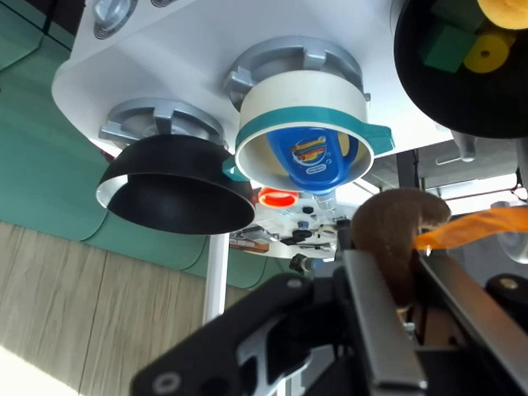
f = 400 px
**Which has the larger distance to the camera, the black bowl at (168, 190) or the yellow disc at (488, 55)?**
The black bowl is more distant.

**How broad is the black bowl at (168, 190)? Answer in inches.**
Maybe 5.7 in.

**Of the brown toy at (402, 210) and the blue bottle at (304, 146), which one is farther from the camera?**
The blue bottle is further.

